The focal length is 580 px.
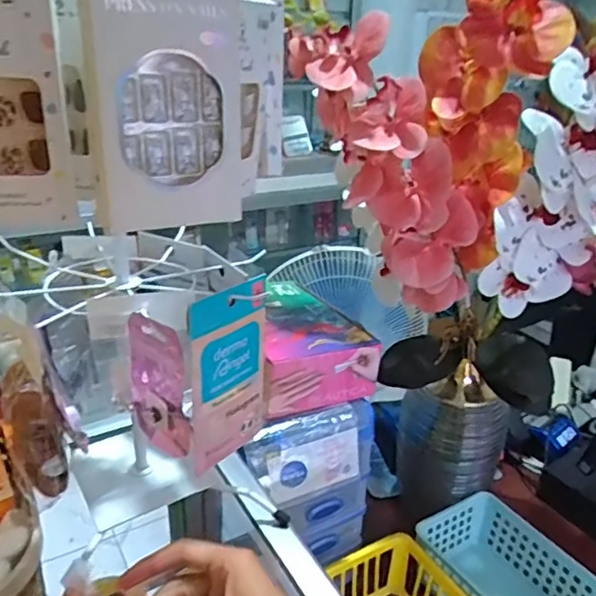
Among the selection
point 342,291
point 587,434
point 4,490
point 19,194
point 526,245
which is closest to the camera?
point 19,194

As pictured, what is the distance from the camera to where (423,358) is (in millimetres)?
691

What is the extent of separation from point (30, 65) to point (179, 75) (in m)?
0.07

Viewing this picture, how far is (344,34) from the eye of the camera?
22.34 inches

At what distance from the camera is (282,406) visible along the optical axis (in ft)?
1.97

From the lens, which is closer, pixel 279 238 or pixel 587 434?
pixel 587 434

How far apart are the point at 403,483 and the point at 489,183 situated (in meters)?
0.46

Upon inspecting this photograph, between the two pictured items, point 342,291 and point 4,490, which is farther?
point 342,291

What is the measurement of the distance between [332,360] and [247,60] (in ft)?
1.12

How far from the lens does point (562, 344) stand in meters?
1.13

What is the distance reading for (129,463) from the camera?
20.41 inches

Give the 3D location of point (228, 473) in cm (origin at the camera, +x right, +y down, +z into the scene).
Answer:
(-6.7, 17.0, 55.9)

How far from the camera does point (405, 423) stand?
2.558 ft

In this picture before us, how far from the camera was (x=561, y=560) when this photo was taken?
0.69 meters

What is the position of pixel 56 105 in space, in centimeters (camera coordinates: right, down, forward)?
(-11.7, -9.3, 28.5)

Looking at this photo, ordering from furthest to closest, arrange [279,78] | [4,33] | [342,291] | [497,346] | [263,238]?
[263,238]
[342,291]
[497,346]
[279,78]
[4,33]

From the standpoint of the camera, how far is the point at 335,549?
691 millimetres

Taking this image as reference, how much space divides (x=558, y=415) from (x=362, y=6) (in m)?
1.64

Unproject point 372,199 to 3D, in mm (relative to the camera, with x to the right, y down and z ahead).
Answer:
(80, -105, 625)

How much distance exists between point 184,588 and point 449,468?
1.612 ft

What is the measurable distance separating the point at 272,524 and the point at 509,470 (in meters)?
0.57

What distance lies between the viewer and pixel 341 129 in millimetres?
609

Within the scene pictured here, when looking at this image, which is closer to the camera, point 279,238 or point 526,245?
point 526,245
